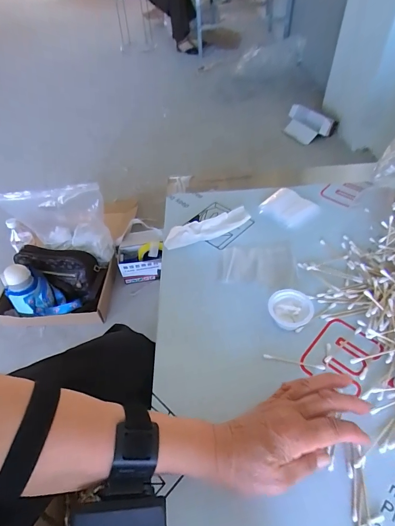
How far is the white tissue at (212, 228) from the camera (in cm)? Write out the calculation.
Opposite edges: (163, 243), (251, 216)
True span ≈ 15.0 cm
Apparent span = √((251 - 163)² + (243 - 216)²) = 92 px
Focal length ≈ 310 px
Distance = focal length · true span / apparent span = 310 · 15.0 / 92 = 50.5 cm
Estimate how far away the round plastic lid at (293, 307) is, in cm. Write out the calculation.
Opposite edges: (267, 309), (314, 309)
True span ≈ 6.0 cm
Apparent span = 314 - 267 = 47 px
Distance = focal length · true span / apparent span = 310 · 6.0 / 47 = 39.6 cm
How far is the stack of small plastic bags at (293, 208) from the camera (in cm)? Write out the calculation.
Opposite edges: (259, 206), (319, 211)
True span ≈ 10.8 cm
Apparent span = √((319 - 259)² + (211 - 206)²) = 60 px
Distance = focal length · true span / apparent span = 310 · 10.8 / 60 = 55.8 cm
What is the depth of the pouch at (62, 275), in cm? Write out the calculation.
Opposite edges: (22, 247), (88, 295)
True span ≈ 25.5 cm
Apparent span = √((88 - 22)² + (295 - 247)²) = 82 px
Distance = focal length · true span / apparent span = 310 · 25.5 / 82 = 96.4 cm
